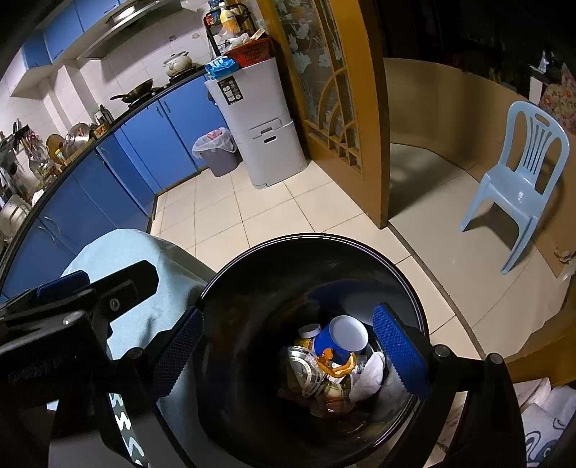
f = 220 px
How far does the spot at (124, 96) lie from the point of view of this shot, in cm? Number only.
107.9
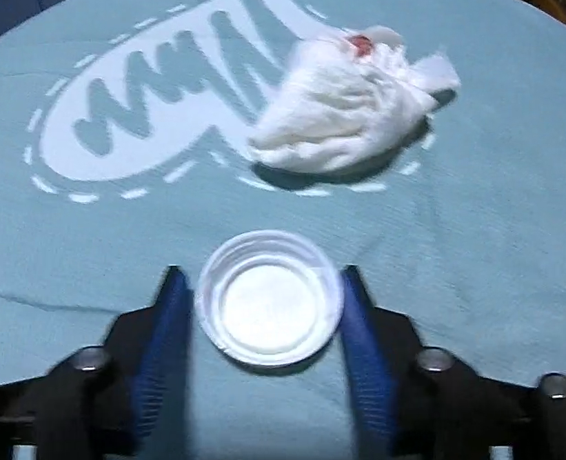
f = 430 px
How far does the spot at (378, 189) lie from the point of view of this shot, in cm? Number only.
15.0
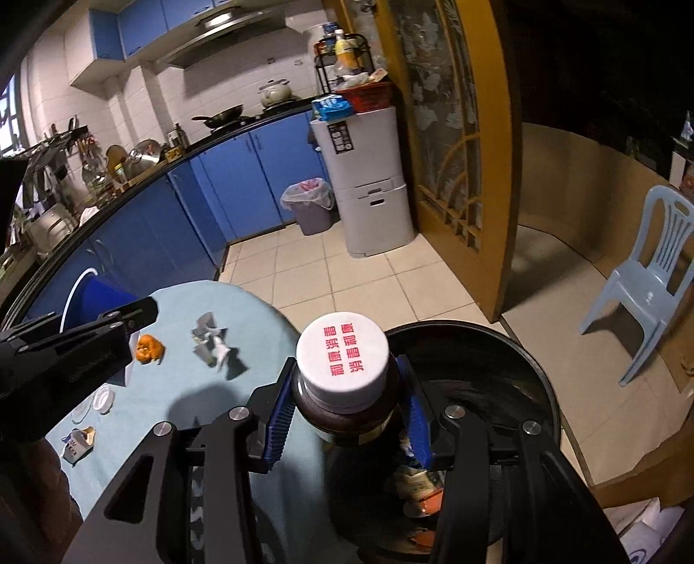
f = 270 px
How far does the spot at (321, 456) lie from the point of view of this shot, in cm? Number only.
16.4
